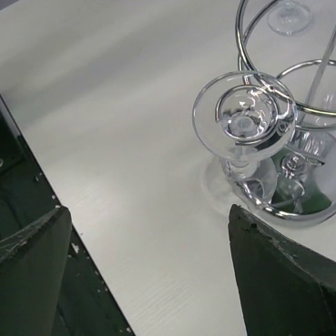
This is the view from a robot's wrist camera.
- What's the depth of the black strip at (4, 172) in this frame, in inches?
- Approx. 20.1in
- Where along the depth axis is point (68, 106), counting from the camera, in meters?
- Approx. 0.559m
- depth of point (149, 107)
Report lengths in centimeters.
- Approx. 54.2cm
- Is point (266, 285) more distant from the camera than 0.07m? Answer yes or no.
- Yes
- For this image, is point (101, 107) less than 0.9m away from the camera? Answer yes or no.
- Yes
